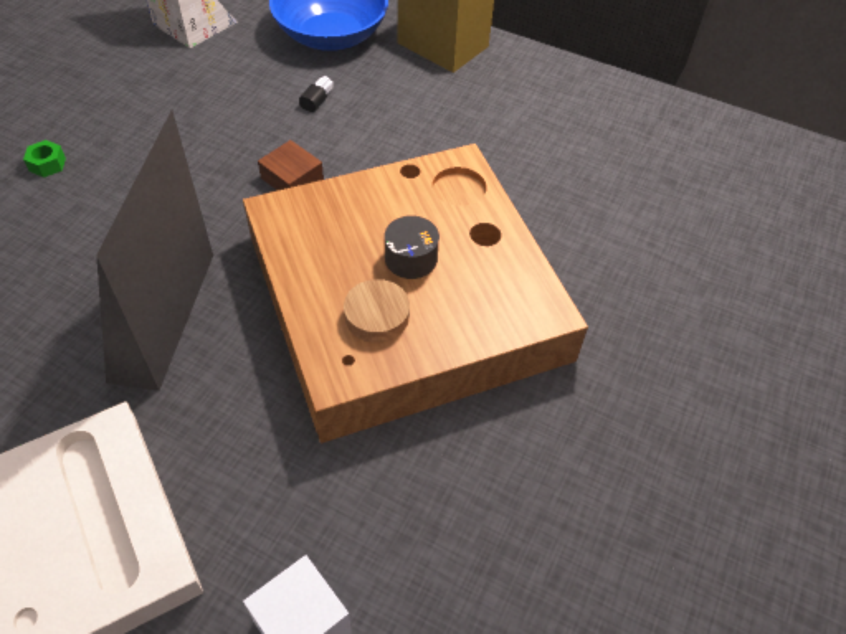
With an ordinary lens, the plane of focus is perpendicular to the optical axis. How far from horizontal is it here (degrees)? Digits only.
36
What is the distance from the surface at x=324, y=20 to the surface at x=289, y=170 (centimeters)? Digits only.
22
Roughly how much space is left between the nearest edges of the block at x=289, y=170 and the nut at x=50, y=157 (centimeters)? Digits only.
16
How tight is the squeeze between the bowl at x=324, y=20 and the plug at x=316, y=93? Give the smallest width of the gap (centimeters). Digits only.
3
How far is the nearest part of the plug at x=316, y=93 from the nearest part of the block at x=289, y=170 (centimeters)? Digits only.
6
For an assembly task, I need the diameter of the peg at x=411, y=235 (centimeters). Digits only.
4
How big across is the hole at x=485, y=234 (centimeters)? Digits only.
2
